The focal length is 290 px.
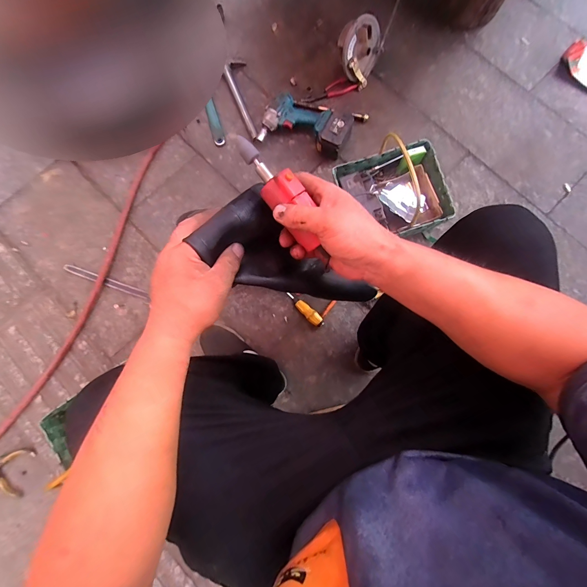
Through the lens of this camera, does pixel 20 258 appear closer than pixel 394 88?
Yes

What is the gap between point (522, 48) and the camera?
1019mm

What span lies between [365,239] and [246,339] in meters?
0.611

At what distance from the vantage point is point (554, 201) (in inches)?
36.38

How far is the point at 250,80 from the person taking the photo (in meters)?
0.987

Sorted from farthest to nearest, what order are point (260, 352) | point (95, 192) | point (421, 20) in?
point (421, 20), point (95, 192), point (260, 352)

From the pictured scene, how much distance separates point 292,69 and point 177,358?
1.106 meters

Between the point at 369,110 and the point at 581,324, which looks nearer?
the point at 581,324

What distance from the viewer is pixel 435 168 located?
32.30 inches

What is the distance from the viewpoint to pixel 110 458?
254 millimetres

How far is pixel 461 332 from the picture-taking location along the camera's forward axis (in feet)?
1.044

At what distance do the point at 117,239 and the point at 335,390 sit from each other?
78.4cm

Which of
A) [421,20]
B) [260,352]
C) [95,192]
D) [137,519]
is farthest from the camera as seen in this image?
[421,20]

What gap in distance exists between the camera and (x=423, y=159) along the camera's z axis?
843 mm

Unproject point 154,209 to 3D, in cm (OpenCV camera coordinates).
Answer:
(-43.1, -25.9, 91.0)

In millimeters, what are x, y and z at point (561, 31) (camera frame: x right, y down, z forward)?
(941, -920, 1031)

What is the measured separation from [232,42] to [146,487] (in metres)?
1.262

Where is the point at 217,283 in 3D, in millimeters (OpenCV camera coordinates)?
(-79, -10, 308)

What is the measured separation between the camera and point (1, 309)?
858mm

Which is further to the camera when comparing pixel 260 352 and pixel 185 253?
pixel 260 352

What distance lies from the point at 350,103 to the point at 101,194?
843 millimetres

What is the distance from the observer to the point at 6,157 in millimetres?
936

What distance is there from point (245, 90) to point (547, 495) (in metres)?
1.175
